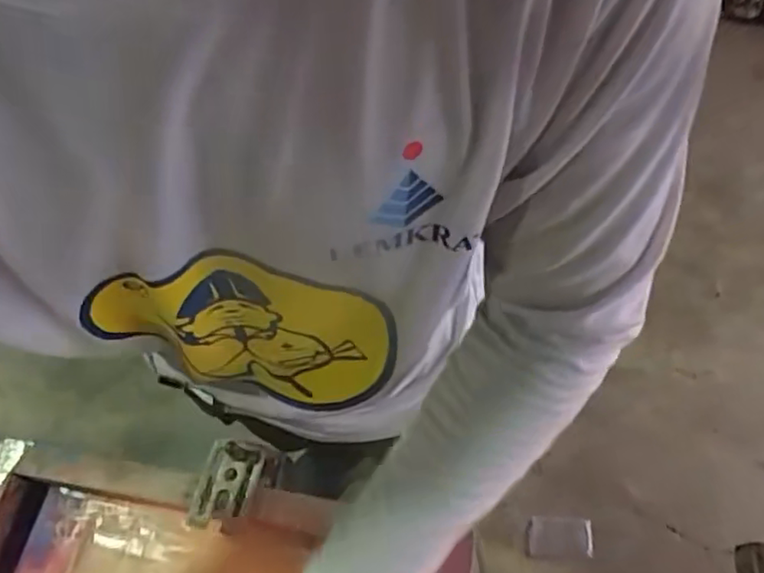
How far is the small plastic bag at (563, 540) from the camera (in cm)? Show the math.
Edges: (525, 536), (593, 536)
Physical span ≈ 15.1 cm
Apparent span = 593 − 525 = 68 px
Focal length ≈ 600 px
Depth = focal length × physical span ÷ apparent span = 600 × 15.1 ÷ 68 = 133.2 cm
